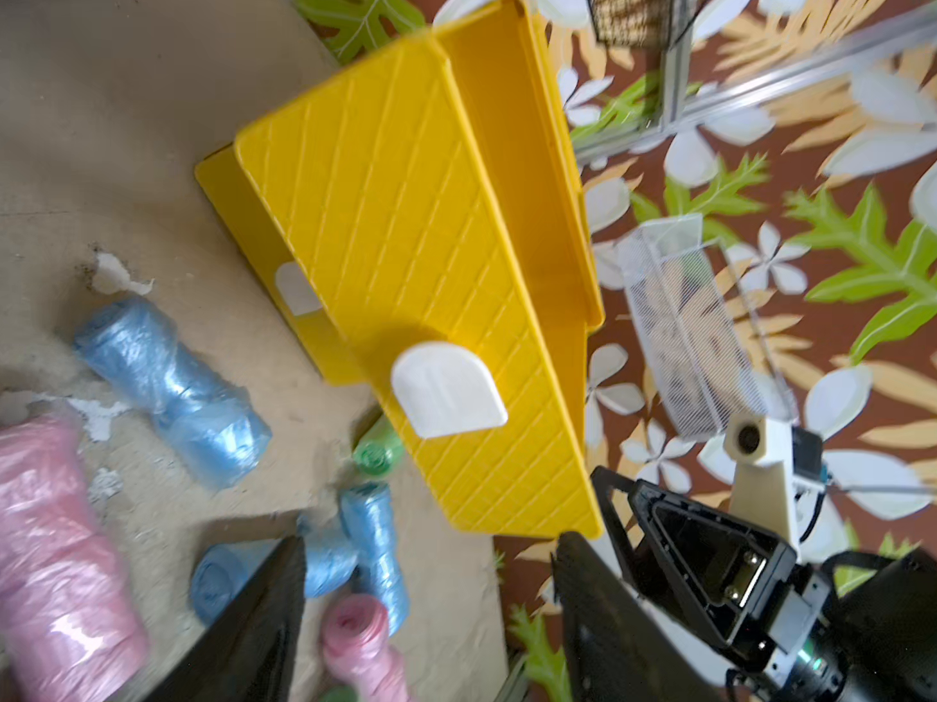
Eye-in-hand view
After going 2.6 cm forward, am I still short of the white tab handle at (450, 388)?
Yes.
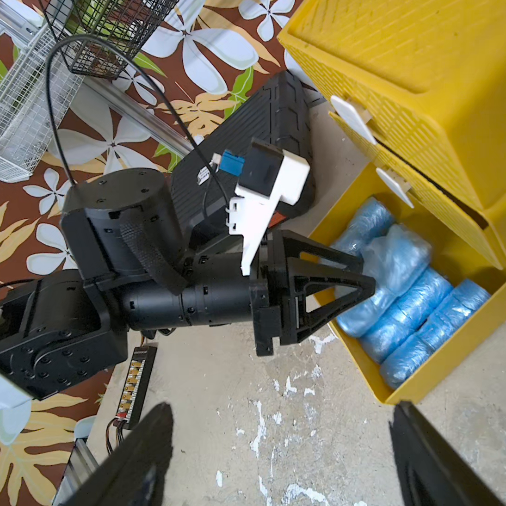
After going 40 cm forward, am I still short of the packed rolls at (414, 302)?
No.
